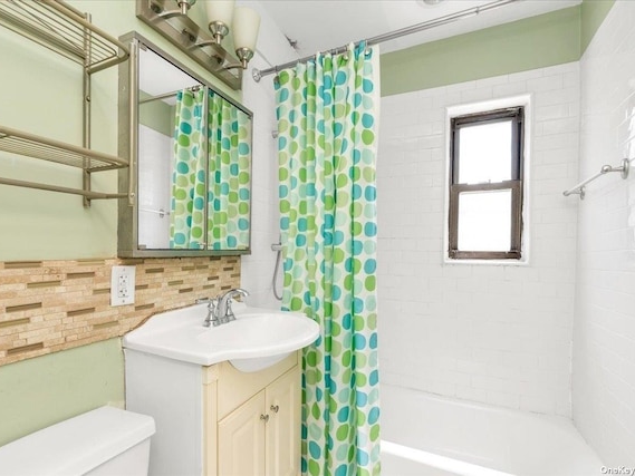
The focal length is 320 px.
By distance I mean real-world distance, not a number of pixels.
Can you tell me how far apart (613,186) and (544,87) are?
83 centimetres

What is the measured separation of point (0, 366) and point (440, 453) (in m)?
2.16

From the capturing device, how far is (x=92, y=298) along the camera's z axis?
3.15 feet

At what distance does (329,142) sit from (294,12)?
92cm

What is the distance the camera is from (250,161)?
1695 millimetres

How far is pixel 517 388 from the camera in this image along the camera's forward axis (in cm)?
200

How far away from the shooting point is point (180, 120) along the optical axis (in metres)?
1.29

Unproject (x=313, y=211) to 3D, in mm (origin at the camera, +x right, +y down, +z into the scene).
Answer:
(-27, -138, 1662)

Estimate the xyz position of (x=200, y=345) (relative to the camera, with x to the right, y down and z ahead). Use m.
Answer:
(-0.37, 0.34, 1.00)

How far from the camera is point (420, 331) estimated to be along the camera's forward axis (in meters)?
2.22

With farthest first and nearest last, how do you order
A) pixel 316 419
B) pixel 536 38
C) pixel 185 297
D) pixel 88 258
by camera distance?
pixel 536 38 → pixel 316 419 → pixel 185 297 → pixel 88 258

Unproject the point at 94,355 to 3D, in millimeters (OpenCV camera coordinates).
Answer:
(-688, 360, 967)

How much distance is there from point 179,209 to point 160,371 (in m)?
0.61

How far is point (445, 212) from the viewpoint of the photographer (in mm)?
2173

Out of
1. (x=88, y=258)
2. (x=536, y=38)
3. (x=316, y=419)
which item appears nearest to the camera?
(x=88, y=258)

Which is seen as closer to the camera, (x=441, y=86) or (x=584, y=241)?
(x=584, y=241)

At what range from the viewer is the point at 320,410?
1.62 m

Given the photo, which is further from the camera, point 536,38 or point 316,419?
point 536,38

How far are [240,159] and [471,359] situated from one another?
1864 millimetres

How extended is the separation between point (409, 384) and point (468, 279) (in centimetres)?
82

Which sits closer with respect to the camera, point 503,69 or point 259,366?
point 259,366

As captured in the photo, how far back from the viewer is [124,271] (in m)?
1.06

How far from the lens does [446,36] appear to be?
7.12ft
